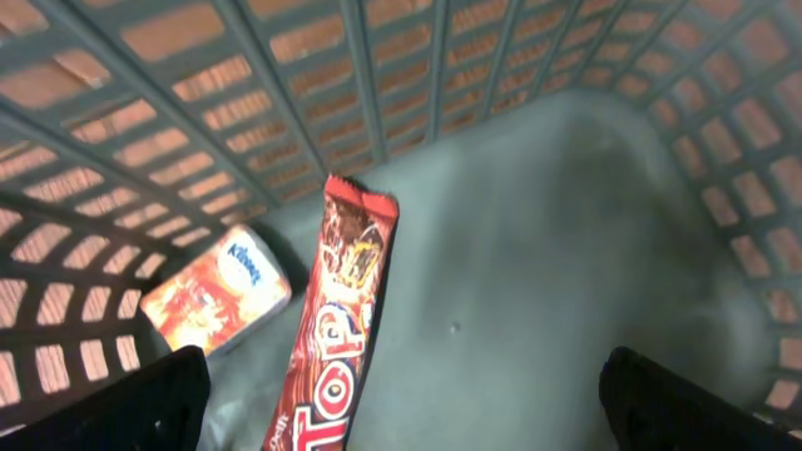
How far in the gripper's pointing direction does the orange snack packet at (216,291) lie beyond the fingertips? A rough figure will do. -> 12 cm
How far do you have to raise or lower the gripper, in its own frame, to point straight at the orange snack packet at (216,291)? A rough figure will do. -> 6 cm down
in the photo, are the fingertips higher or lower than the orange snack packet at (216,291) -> Lower
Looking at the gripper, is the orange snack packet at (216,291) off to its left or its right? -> Left
